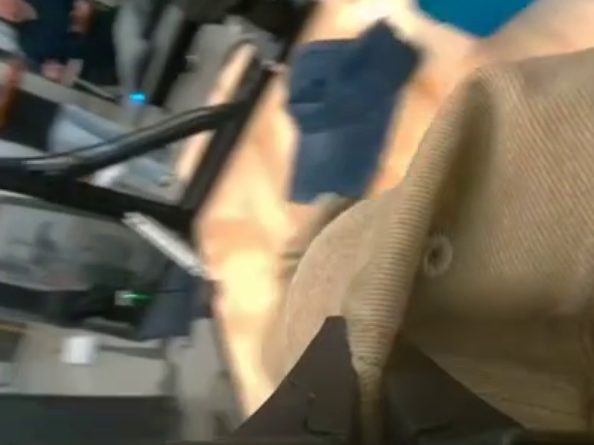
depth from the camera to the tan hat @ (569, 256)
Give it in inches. 4.0
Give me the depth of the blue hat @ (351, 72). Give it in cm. 45.1
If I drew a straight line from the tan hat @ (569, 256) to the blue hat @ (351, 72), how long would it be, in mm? 389
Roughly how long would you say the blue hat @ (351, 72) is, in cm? 18.0
